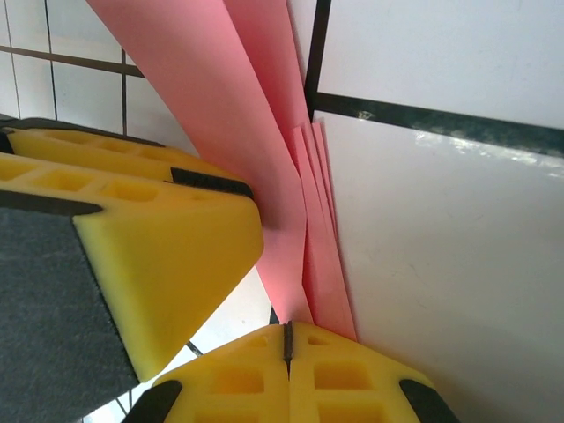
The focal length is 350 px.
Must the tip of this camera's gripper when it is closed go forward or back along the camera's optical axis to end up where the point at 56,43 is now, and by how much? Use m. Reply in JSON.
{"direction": "forward", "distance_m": 0.099}

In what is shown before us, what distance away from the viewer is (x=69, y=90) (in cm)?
19.1

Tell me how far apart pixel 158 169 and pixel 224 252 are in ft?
0.099

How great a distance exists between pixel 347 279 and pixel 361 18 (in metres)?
0.056

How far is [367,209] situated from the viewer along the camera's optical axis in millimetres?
75

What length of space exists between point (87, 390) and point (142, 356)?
0.48 inches

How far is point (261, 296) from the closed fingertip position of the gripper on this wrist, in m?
0.017

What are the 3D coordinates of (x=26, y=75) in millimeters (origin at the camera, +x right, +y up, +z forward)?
(-183, 101, 248)

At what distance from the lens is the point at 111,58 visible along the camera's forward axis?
14.8cm

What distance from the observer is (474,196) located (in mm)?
60

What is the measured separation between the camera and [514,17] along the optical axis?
2.04 inches

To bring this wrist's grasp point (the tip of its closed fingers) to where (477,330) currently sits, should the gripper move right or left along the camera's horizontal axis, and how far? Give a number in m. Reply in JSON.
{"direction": "right", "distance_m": 0.034}

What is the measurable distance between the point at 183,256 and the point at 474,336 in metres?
0.057

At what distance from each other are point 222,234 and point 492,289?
53 millimetres

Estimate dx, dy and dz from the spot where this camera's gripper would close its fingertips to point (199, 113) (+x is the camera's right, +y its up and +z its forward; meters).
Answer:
(-0.026, 0.064, 0.008)

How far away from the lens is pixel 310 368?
0.223 feet

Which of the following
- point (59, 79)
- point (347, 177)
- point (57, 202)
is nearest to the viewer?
point (57, 202)

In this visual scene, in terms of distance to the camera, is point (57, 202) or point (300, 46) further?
point (300, 46)

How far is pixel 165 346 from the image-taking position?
0.219 feet

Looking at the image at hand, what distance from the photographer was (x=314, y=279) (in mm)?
86

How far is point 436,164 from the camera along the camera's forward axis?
6.3cm

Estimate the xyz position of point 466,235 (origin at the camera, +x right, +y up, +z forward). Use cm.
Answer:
(3.3, -0.4, 6.2)

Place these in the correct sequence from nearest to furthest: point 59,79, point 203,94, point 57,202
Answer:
point 57,202 < point 203,94 < point 59,79

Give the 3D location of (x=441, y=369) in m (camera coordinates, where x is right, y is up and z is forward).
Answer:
(0.032, -0.031, 0.069)

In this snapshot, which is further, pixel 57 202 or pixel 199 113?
pixel 199 113

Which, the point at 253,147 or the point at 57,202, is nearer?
the point at 57,202
